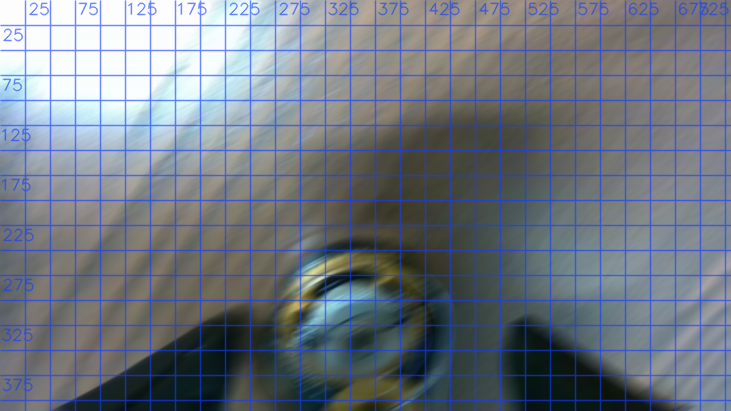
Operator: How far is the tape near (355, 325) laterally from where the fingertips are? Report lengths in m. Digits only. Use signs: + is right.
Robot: -0.002
